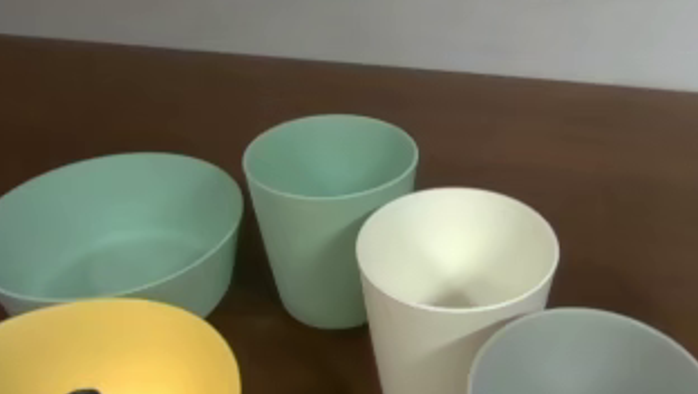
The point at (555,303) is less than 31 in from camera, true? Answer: yep
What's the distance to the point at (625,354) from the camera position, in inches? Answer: 9.3 in
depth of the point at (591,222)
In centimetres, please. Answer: 42.4 cm
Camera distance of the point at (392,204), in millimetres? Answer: 300 mm
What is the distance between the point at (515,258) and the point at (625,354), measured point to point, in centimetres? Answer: 7.6 cm
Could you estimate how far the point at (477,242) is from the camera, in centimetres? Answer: 31.4 cm
